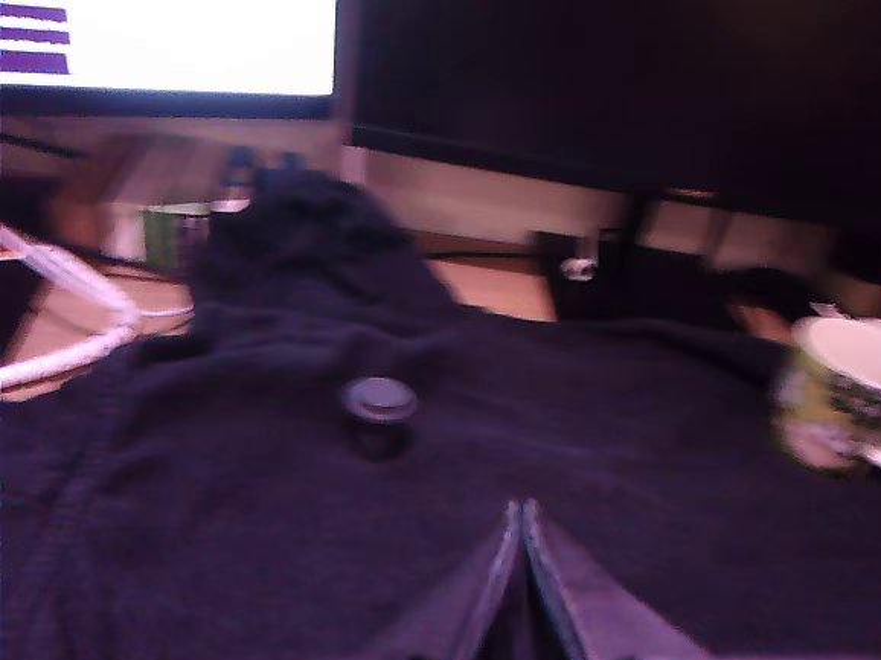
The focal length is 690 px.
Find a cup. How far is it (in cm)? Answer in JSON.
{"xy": [851, 384], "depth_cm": 41.7}
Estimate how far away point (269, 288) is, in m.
0.466
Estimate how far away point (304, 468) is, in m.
0.365
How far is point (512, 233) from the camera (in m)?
0.689
